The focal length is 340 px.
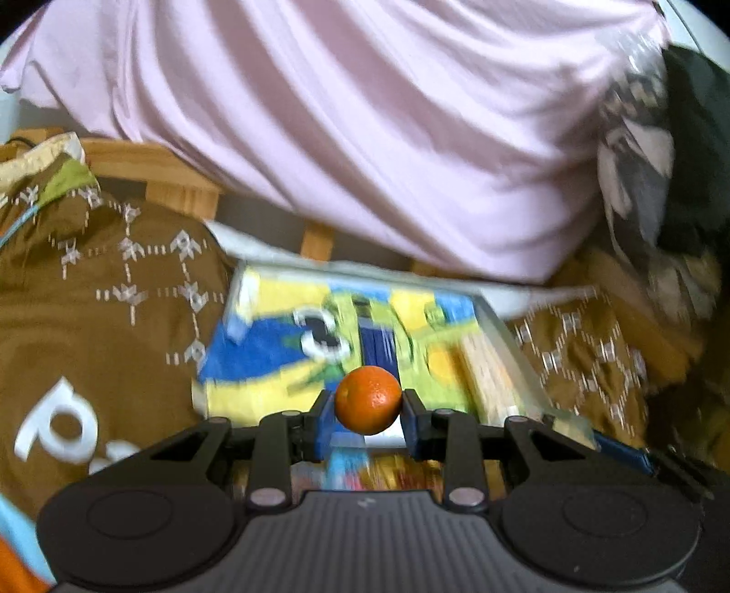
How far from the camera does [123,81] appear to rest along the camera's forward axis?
1.033ft

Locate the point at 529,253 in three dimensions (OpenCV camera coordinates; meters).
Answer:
(0.299, -0.117, 0.568)

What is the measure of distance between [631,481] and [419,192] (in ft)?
1.568

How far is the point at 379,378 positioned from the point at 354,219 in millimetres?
363

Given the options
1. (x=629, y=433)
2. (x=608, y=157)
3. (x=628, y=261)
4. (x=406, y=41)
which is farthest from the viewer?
(x=628, y=261)

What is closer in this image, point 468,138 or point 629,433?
point 629,433

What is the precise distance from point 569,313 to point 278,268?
17.40 inches

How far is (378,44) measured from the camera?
360 mm

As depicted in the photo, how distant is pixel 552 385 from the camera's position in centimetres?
42.0

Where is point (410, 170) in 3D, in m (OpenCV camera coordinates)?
(0.064, -0.218, 0.469)

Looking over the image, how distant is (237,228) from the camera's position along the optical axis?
48.4cm

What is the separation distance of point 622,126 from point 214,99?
619 mm

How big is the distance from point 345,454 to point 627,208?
575 millimetres

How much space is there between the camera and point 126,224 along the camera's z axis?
1.019 ft

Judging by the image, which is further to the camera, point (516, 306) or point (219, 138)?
point (516, 306)

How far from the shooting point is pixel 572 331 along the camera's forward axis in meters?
0.459

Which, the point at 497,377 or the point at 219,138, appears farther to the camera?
the point at 219,138

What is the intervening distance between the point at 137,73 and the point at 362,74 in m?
0.347

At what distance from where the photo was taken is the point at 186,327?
0.992 feet

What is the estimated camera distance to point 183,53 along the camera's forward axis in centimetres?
30.6

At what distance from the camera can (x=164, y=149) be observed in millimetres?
372

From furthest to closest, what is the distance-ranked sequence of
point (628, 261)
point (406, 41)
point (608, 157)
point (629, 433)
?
point (628, 261) → point (608, 157) → point (406, 41) → point (629, 433)

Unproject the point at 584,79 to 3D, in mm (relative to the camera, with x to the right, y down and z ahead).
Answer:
(440, -483, 450)
